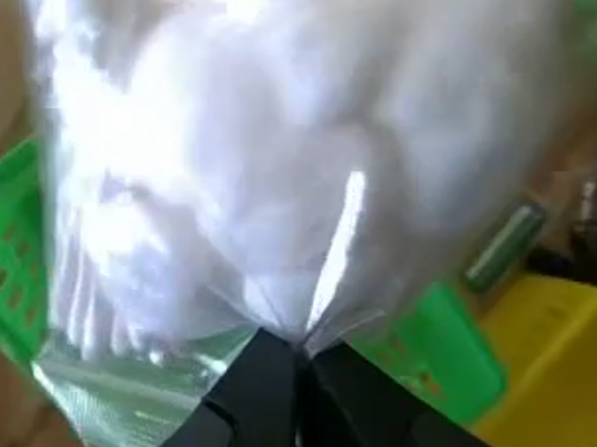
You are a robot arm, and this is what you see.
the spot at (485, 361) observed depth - 21 centimetres
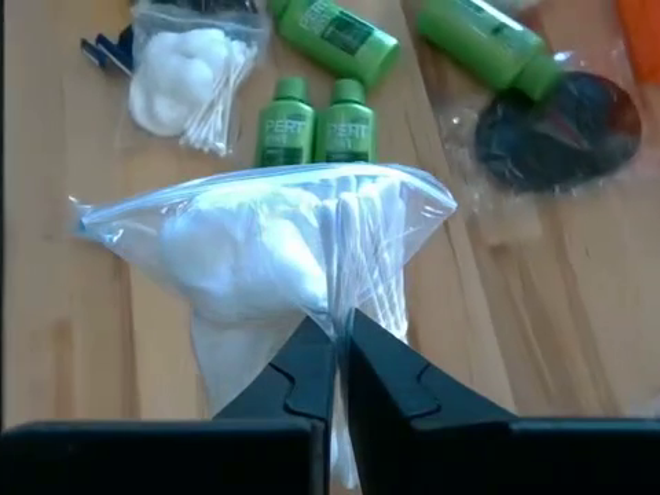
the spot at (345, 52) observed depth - 29 centimetres
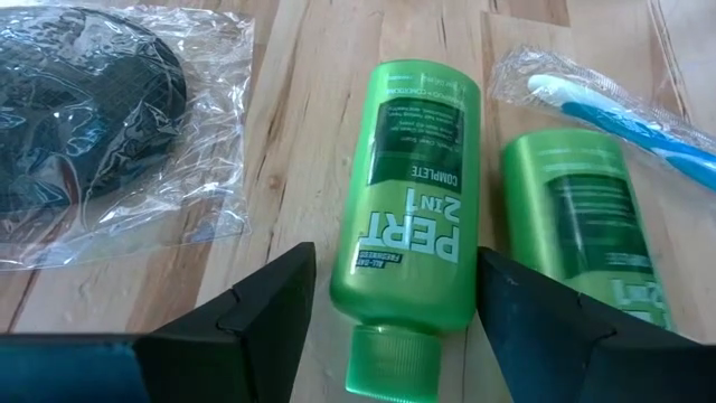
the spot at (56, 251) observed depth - 10 centimetres
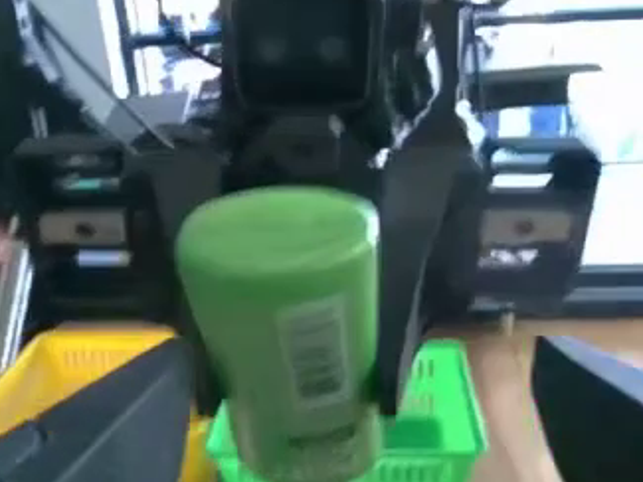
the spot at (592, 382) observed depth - 9 centimetres
